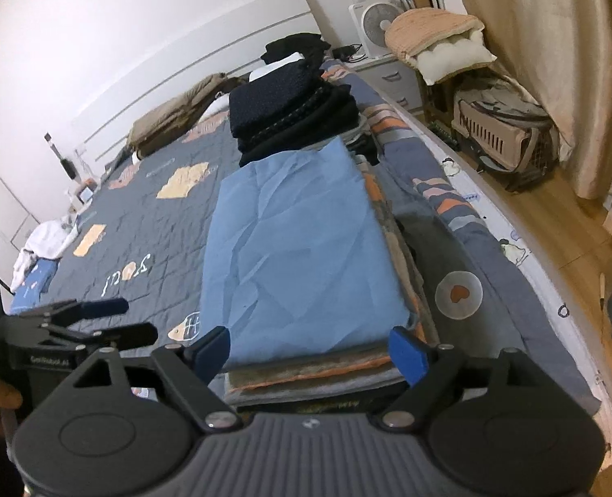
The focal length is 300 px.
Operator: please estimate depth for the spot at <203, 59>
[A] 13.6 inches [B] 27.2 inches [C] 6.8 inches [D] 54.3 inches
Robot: [D] 54.3 inches
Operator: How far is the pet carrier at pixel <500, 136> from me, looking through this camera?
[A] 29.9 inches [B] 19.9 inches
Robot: [A] 29.9 inches
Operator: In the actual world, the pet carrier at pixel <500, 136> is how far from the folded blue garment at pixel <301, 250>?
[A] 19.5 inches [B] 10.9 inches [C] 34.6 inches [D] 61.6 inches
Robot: [C] 34.6 inches
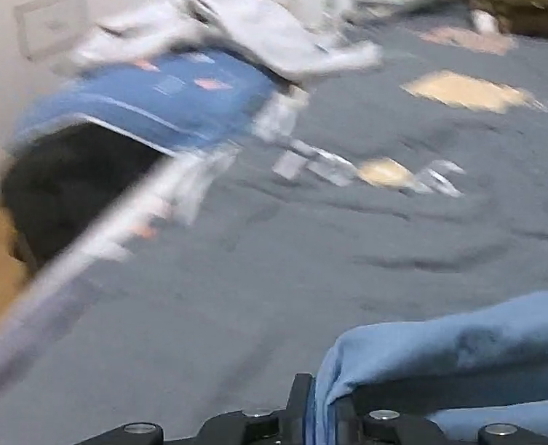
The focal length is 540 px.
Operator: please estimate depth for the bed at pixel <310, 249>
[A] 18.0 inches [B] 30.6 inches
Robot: [A] 18.0 inches
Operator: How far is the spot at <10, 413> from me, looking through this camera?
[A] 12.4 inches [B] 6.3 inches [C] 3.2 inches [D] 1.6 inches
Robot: [A] 12.4 inches
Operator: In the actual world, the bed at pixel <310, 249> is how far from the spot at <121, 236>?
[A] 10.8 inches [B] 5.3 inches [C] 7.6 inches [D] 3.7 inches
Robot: [C] 7.6 inches
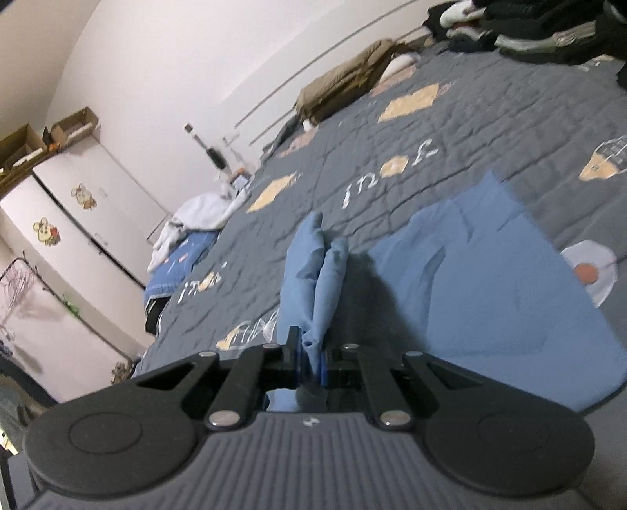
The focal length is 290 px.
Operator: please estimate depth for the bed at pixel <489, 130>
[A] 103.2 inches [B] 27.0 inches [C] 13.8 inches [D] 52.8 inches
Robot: [C] 13.8 inches
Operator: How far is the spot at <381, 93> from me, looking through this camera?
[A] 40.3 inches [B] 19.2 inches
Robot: [A] 40.3 inches
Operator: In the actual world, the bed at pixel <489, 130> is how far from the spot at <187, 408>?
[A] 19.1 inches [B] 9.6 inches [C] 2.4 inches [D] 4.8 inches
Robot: [A] 19.1 inches
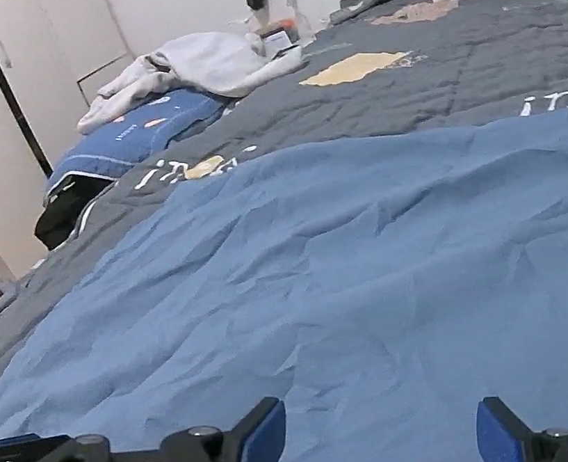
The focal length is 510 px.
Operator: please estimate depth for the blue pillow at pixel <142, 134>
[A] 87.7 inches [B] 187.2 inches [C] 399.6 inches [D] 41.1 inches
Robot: [D] 41.1 inches
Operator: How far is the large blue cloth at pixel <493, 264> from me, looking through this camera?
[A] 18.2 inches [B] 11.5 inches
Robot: [B] 11.5 inches
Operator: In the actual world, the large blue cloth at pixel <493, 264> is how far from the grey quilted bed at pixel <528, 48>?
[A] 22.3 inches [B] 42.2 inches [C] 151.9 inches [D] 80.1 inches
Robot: [A] 22.3 inches
